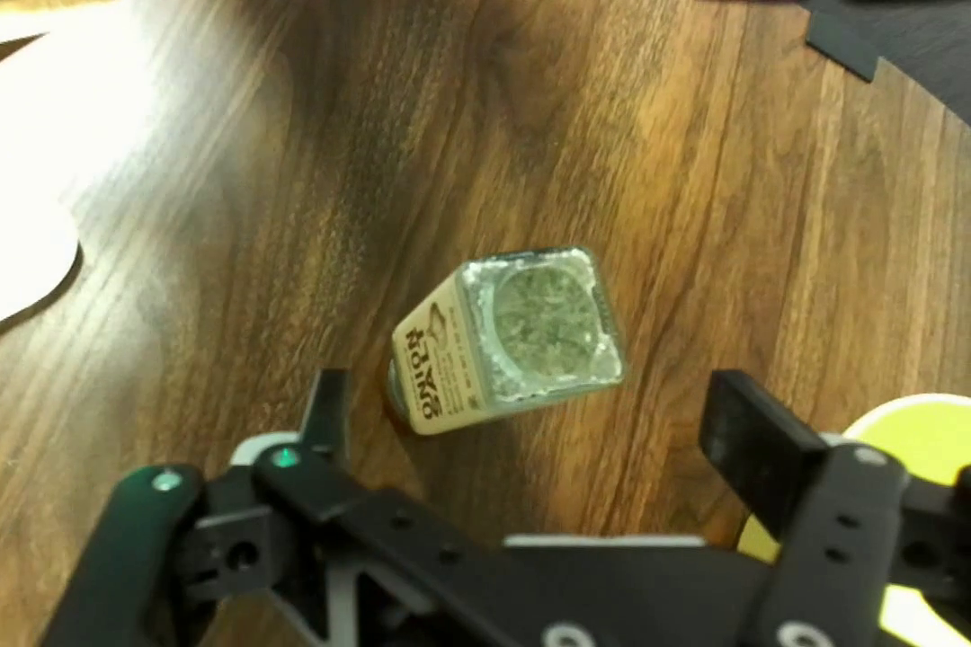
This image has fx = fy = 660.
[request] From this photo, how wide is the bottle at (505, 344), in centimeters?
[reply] 4.1cm
